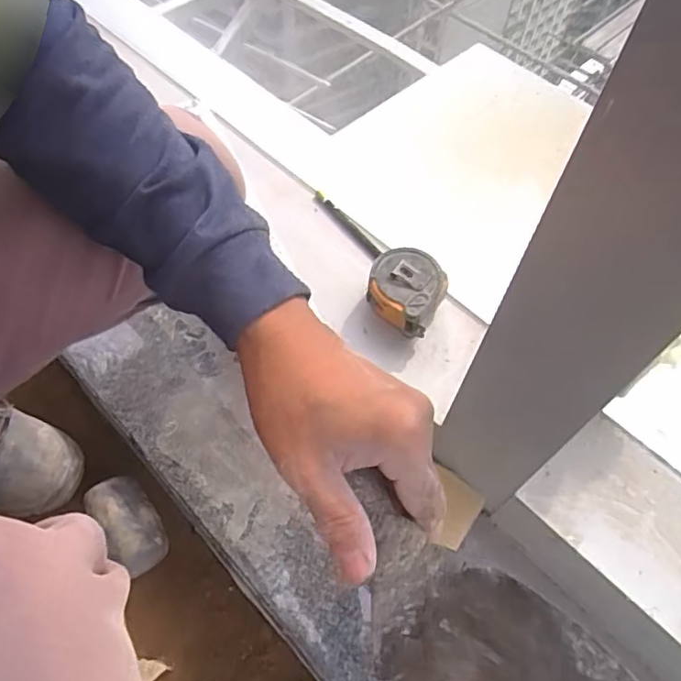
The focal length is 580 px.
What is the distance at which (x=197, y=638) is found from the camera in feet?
1.88

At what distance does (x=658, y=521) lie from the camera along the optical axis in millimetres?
487

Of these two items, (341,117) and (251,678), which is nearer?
(251,678)

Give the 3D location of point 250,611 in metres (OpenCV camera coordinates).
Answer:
(-0.094, 0.282, 0.592)

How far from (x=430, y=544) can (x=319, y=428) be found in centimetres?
7.4

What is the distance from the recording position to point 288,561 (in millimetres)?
524

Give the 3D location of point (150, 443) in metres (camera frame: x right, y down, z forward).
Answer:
(-0.193, 0.104, 0.576)

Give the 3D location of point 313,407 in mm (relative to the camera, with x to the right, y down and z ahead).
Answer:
(-13, 30, 262)

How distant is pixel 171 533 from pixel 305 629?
19.8 cm

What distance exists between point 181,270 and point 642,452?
43.2cm

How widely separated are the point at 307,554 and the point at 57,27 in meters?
0.44

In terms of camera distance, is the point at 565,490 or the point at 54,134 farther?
the point at 565,490

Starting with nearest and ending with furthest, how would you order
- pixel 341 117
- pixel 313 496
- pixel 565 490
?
pixel 313 496
pixel 565 490
pixel 341 117

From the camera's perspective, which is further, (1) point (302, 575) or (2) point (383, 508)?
(1) point (302, 575)

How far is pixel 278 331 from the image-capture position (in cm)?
27.0

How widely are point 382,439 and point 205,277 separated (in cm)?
11.4

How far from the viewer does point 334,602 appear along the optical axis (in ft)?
1.67

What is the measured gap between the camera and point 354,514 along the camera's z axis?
0.26 metres

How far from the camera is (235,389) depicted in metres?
0.61

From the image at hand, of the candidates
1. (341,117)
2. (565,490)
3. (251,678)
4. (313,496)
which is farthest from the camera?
(341,117)

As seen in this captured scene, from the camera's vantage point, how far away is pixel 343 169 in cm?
131.7

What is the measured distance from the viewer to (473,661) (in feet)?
0.79

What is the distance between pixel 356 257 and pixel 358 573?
16.10 inches
